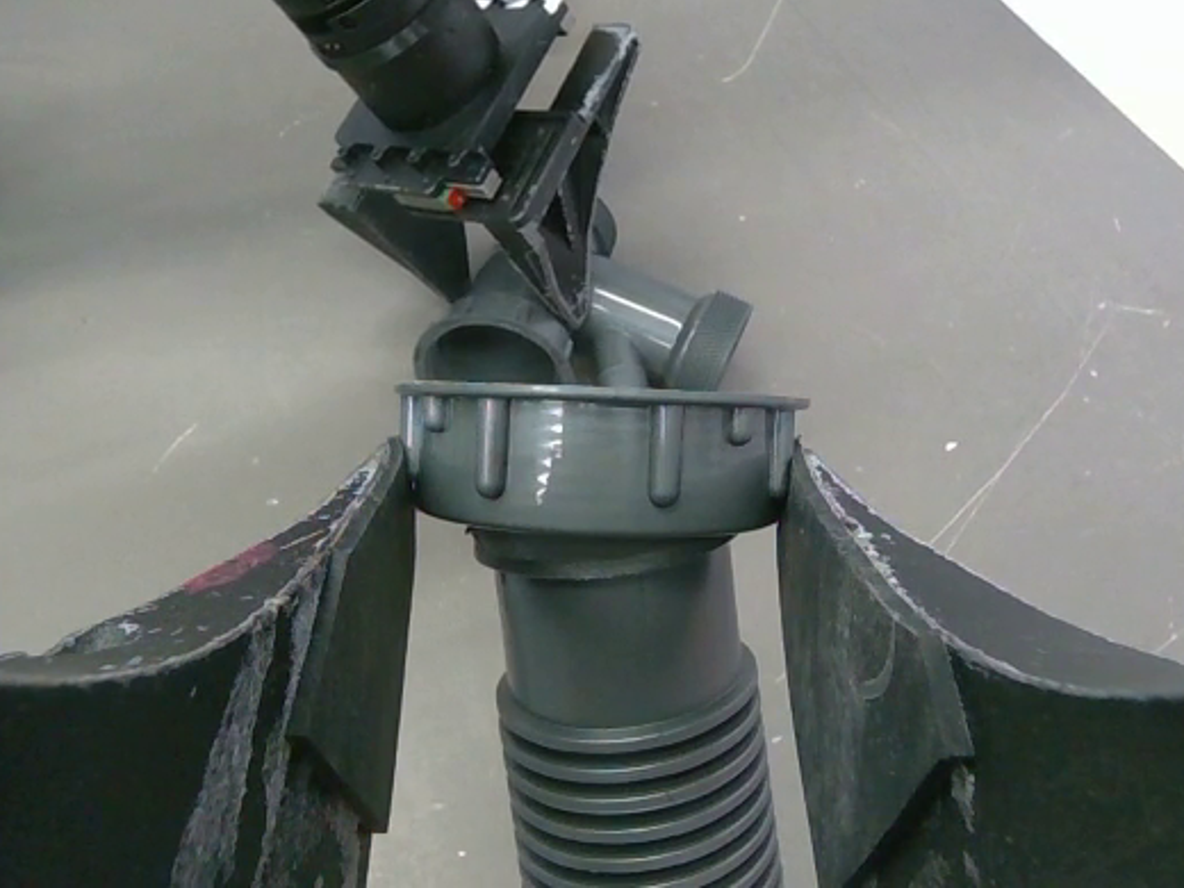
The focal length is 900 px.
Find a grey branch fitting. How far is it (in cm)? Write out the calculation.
Location: (684, 335)
Edge pixels: (592, 309), (734, 352)
Size in the image = √((734 − 592)² + (352 − 309)²) = 148 px
True size ≈ 6.5 cm
Distance = focal length × true size / size in the image = 900 × 6.5 / 148 = 39.5 cm
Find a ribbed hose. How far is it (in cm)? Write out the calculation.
Location: (647, 807)
Edge pixels: (511, 798), (765, 768)
Size in the image = √((765 − 511)² + (798 − 768)²) = 256 px
True size ≈ 4.1 cm
Distance = focal length × true size / size in the image = 900 × 4.1 / 256 = 14.4 cm
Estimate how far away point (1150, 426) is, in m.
0.460
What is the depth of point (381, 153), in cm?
33.3
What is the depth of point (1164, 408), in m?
0.469
